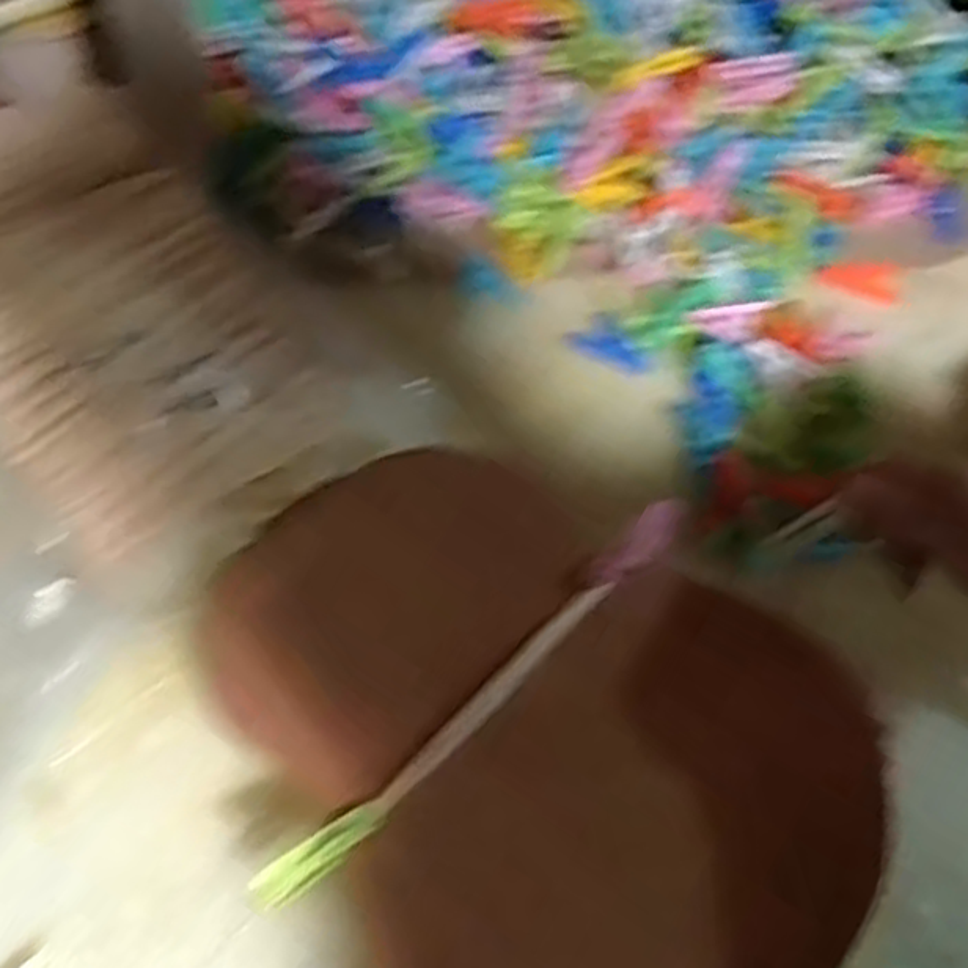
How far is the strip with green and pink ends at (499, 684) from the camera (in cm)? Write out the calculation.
Opposite edges: (261, 905), (685, 509)
Physical size ≈ 26.9 cm
Apparent size = √((685 - 261)² + (905 - 509)²) = 580 px
Focal length ≈ 1030 px
Distance from the camera = focal length · physical size / apparent size = 1030 · 26.9 / 580 = 47.8 cm
